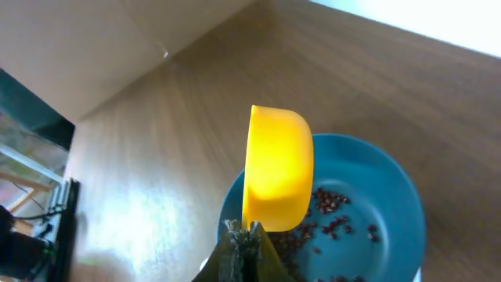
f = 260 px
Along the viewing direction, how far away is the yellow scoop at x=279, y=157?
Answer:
11.1 cm
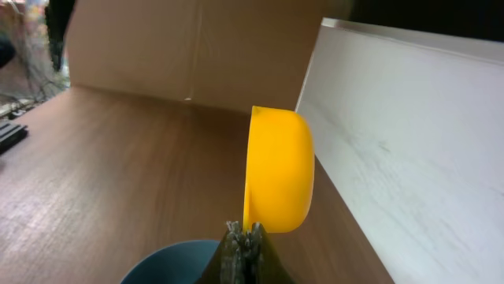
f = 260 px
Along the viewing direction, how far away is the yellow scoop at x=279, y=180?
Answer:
10.6 cm
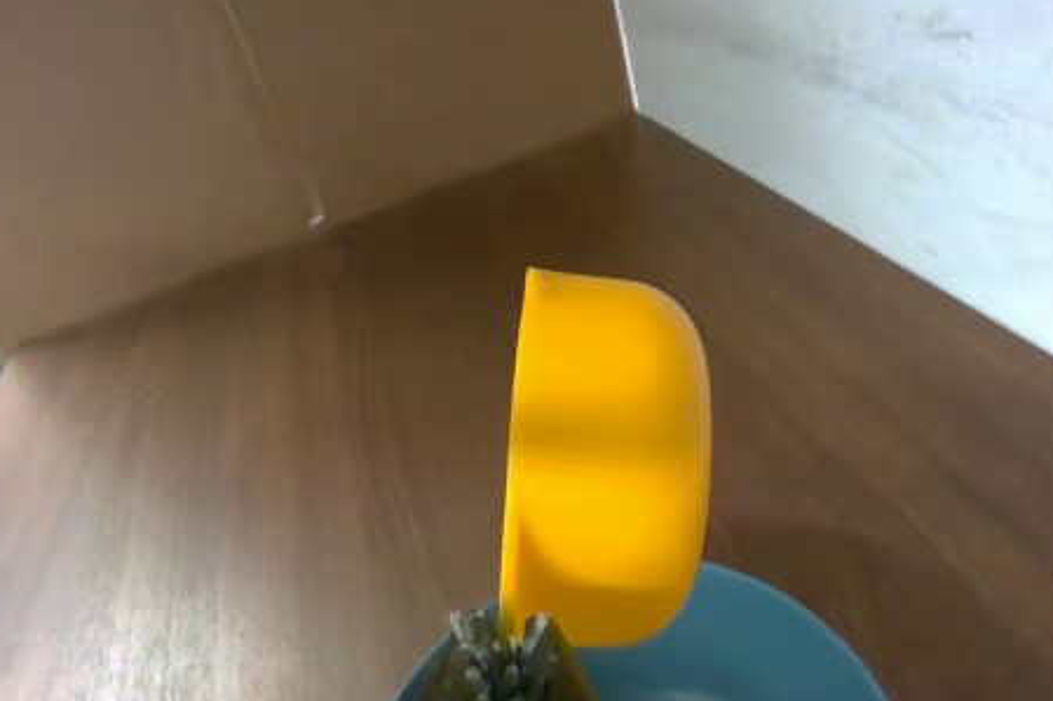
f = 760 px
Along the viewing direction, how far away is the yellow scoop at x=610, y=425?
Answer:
10.9 cm
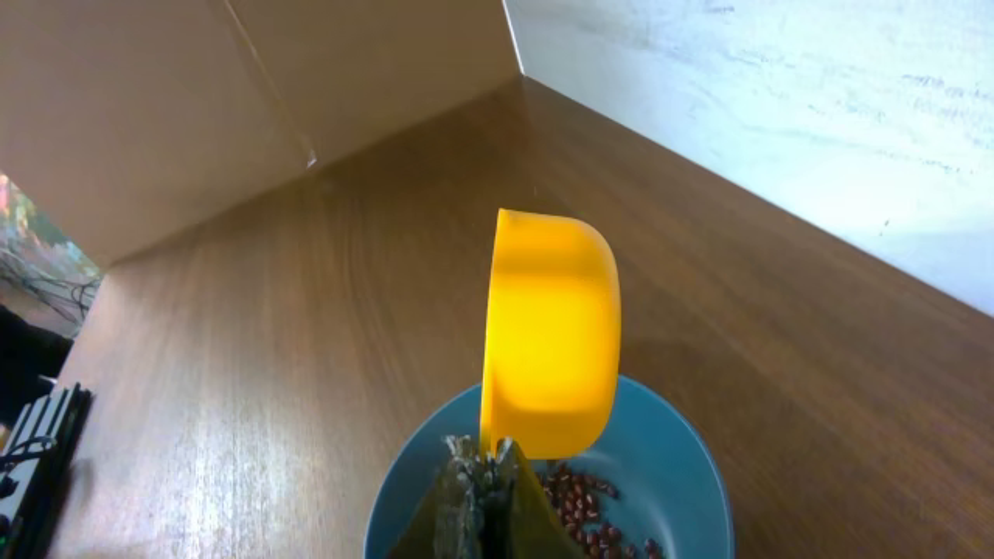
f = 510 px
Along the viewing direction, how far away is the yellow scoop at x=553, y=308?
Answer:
10.9 cm
